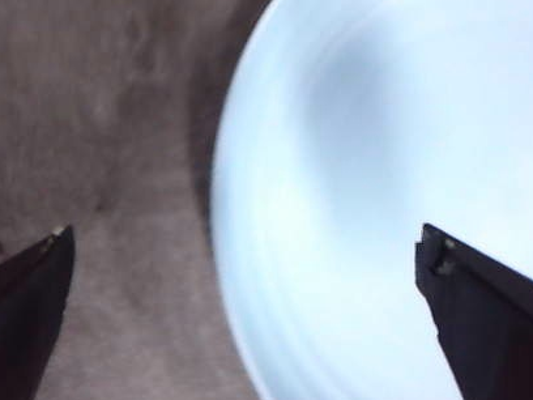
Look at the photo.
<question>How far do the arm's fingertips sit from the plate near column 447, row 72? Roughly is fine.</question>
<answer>Around 110 mm.</answer>
